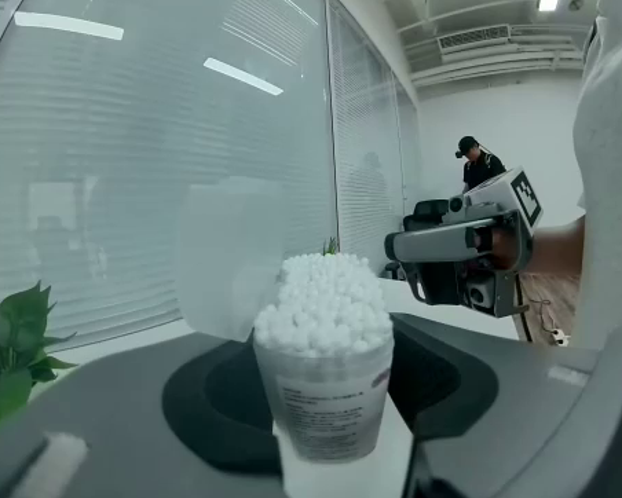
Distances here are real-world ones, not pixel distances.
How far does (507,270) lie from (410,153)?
83.38 inches

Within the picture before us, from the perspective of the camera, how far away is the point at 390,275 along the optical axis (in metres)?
1.338

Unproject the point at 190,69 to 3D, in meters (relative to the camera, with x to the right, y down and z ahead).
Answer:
(-0.303, -0.408, 0.349)

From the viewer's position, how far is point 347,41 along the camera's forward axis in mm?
817

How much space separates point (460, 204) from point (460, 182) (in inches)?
107.13

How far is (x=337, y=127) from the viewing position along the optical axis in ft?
2.667

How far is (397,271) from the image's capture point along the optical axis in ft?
4.303

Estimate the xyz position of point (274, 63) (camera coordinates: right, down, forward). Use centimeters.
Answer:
(-13.9, -60.2, 52.0)

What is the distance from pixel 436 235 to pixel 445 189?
2.797m

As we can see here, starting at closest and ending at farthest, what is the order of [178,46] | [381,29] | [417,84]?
[178,46] < [381,29] < [417,84]

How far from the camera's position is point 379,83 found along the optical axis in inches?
45.87

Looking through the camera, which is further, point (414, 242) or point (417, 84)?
point (417, 84)

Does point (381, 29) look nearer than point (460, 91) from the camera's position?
Yes

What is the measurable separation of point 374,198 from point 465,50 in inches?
93.40

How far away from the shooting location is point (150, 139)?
336 mm

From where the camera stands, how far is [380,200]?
4.003 ft

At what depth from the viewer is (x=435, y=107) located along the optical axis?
7.009ft
